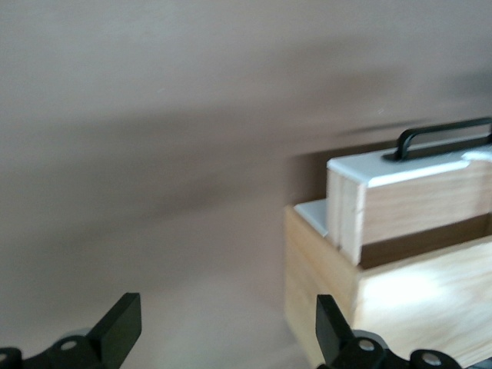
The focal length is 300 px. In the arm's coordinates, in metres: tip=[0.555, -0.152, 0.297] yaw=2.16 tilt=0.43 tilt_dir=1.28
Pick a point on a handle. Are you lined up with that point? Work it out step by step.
Handle: at (407, 136)
Where the gripper would land: (188, 171)
Gap right in the image: about 0.247 m
Gap up in the image: about 0.037 m
Image right, in the arm's axes = (cos(yaw), sin(yaw)) = (cos(2.16), sin(2.16)) = (-0.556, 0.831)
Image up, in the arm's axes = (-sin(yaw), cos(yaw)) = (-0.831, -0.556)
Move = gap right * image right + gap up * image up = 0.247 * (-0.556, 0.831) + 0.037 * (-0.831, -0.556) = (-0.168, 0.185) m
Goal = tip + move = (0.555, -0.152) + (-0.168, 0.185) = (0.387, 0.033) m
Distance to move = sqrt((-0.168)^2 + 0.185^2) = 0.250 m
Lined up (within 0.02 m)? 0.250 >= 0.02, so no
